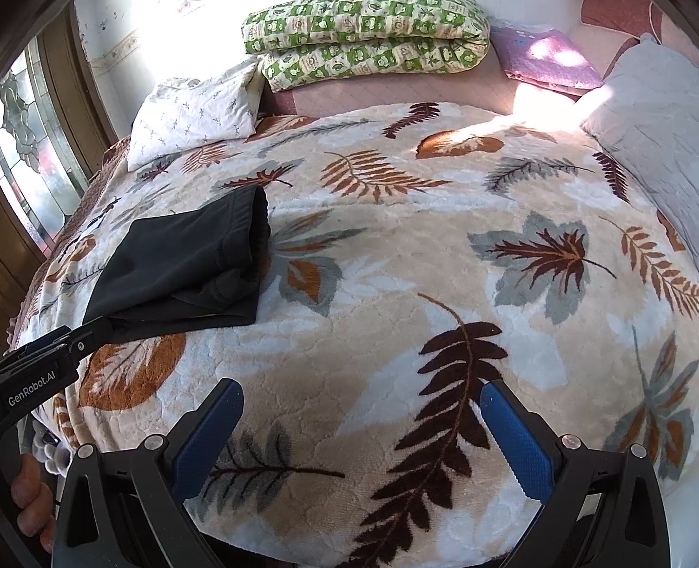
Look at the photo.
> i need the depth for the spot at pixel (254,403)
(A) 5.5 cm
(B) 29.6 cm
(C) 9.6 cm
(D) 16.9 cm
D
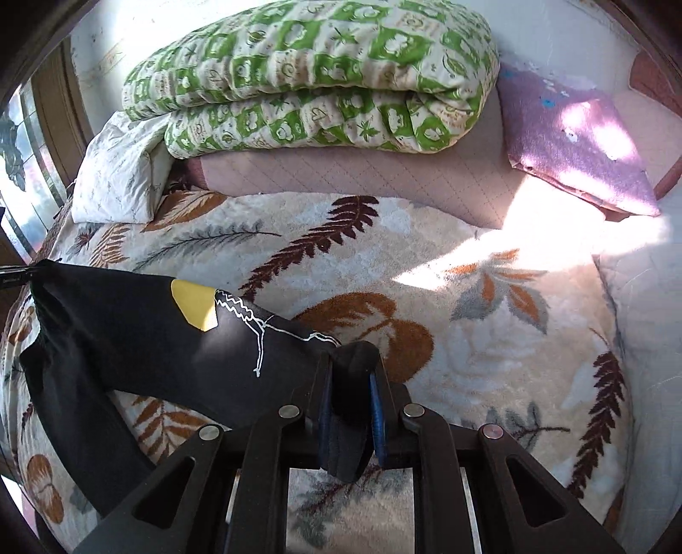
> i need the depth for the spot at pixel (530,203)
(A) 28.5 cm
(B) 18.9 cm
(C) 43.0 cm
A
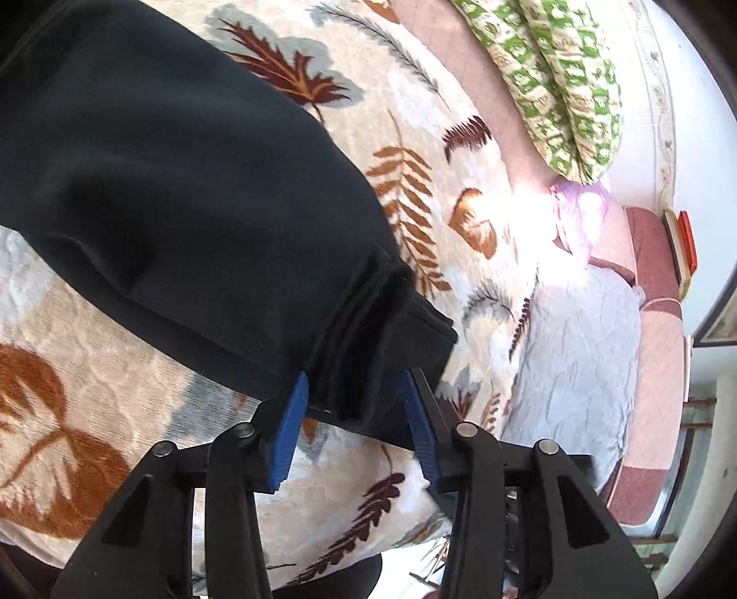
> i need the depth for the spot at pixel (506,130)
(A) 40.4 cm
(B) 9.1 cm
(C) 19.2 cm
A
